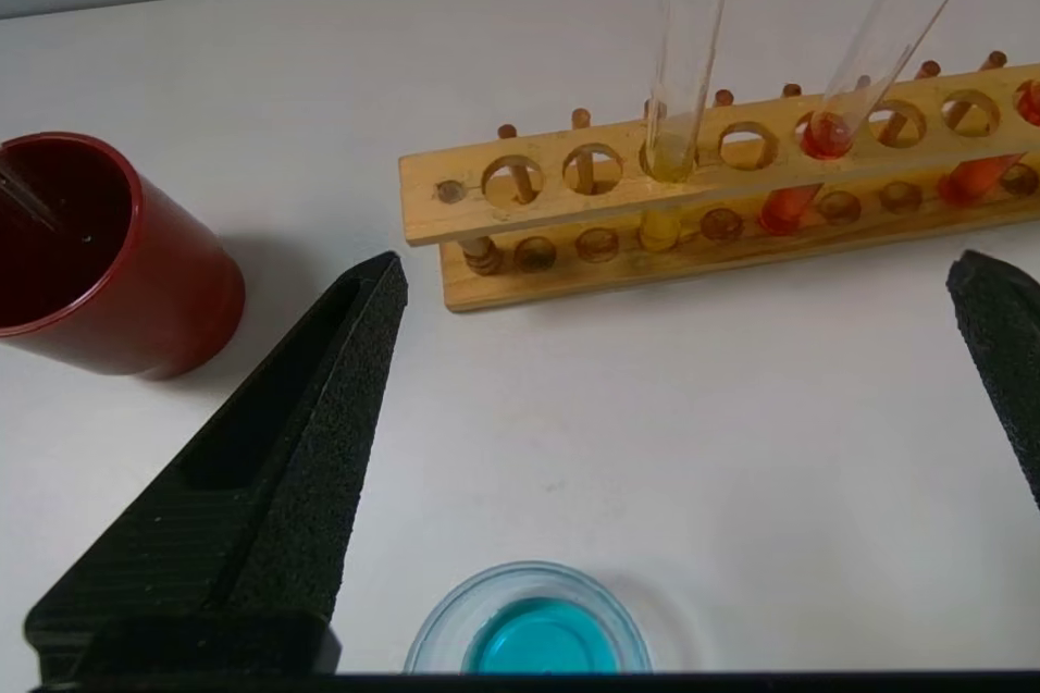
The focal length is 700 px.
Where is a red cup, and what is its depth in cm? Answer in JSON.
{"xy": [66, 254], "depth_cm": 30.4}
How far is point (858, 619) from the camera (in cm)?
28.8
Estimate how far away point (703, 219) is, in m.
0.336
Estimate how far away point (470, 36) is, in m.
0.394
